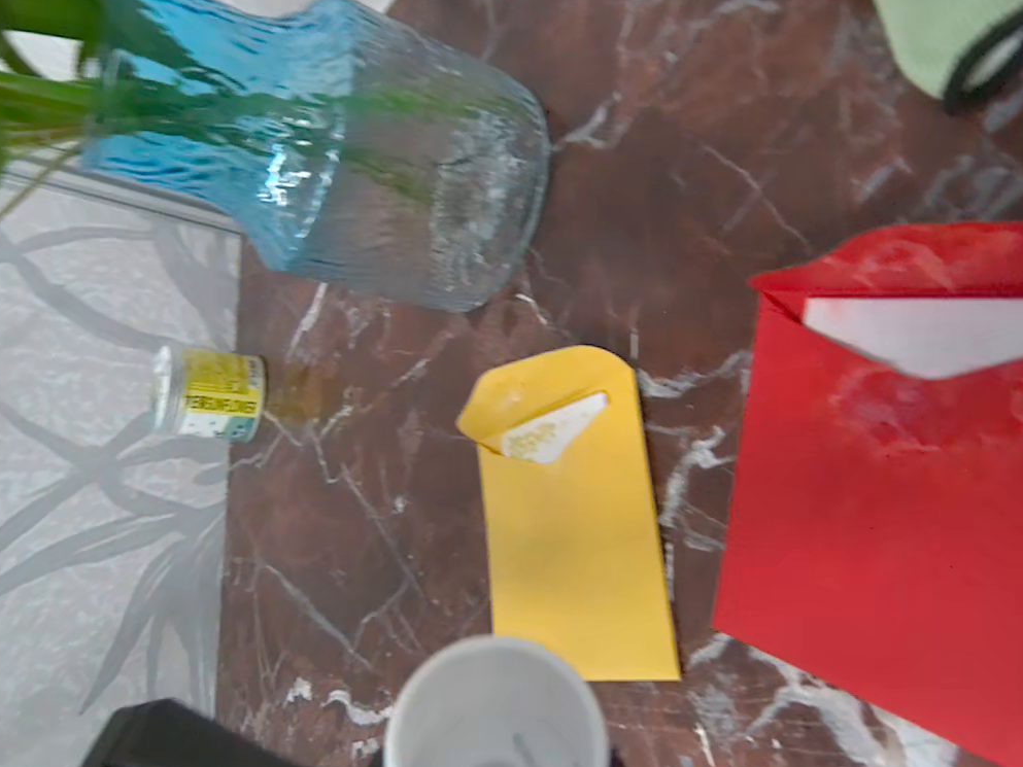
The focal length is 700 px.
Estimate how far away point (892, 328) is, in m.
0.201
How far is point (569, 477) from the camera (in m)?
0.306
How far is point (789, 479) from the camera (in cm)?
22.3
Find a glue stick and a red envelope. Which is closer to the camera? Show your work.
Glue stick: pixel (522, 748), depth ≈ 7.0 cm
Red envelope: pixel (955, 517), depth ≈ 18.4 cm
Depths: 7.0 < 18.4
Closer to the camera: glue stick
